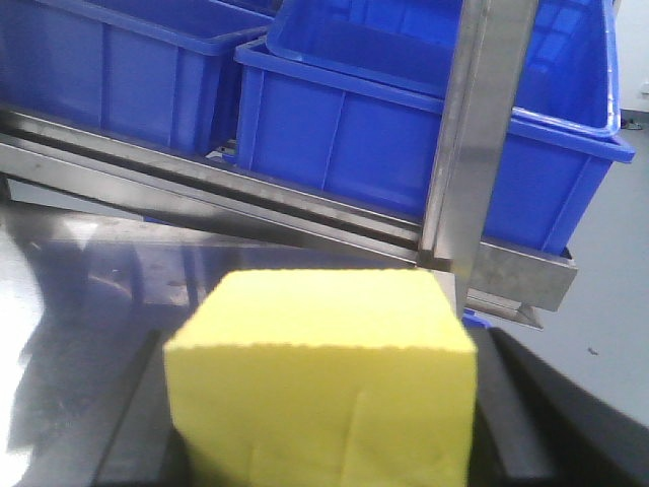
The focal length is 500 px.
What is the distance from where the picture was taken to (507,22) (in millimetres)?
475

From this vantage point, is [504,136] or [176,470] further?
[504,136]

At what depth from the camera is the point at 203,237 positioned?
0.59 metres

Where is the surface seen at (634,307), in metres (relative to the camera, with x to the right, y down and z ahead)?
(1.210, 0.316, 1.968)

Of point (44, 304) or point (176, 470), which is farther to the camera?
point (44, 304)

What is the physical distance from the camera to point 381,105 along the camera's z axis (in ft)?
1.98

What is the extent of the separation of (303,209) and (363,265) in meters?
0.12

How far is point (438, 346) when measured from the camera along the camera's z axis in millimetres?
76

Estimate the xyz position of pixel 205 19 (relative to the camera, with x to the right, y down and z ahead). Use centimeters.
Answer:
(-19.2, -33.7, 81.9)

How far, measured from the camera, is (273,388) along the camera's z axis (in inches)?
3.14

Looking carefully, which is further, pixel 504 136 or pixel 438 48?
pixel 438 48

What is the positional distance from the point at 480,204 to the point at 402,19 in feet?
1.49

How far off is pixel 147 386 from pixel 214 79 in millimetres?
596

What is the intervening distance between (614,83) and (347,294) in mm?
671

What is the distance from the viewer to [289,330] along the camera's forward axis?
0.08 meters

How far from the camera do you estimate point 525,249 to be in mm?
630

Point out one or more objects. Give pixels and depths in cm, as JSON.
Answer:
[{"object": "shelf rail", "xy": [254, 208], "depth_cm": 63.1}, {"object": "upright steel post", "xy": [478, 131], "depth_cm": 52.4}, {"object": "yellow foam block", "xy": [325, 374], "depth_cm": 7.8}, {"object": "steel table", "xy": [91, 293], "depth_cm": 47.6}]

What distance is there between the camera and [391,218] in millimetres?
627
